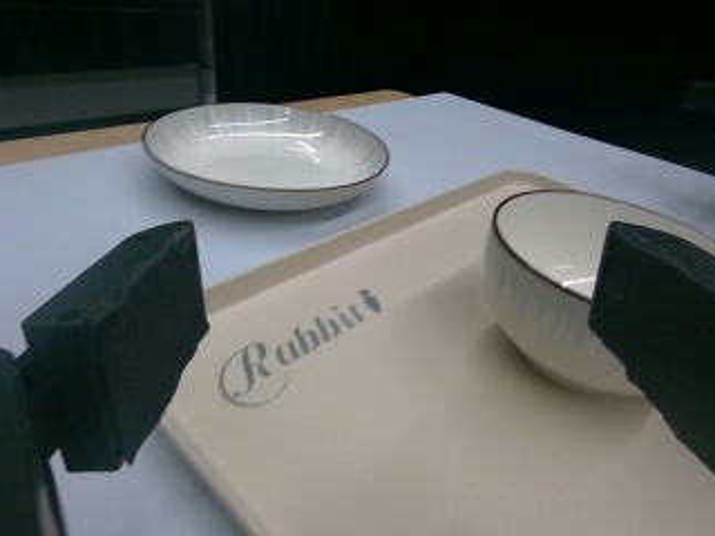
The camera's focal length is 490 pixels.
**Question:** Is the surface at x=421, y=349 farther from the camera than the surface at x=635, y=479, or is it the other way around?
A. the surface at x=421, y=349 B. the surface at x=635, y=479
**Answer:** A. the surface at x=421, y=349

**Question:** Measure the straight-line distance from the surface at x=635, y=479 to the surface at x=164, y=132.
A. 0.37 metres B. 0.57 metres
**Answer:** A. 0.37 metres

**Question:** is the surface at x=164, y=132 more distant from the lens than the surface at x=88, y=74
A. Yes B. No
**Answer:** B. No

**Question:** Please tell me the depth of the surface at x=640, y=365 as seen from the camera.
A. 0.36 metres B. 0.18 metres C. 0.09 metres
**Answer:** C. 0.09 metres

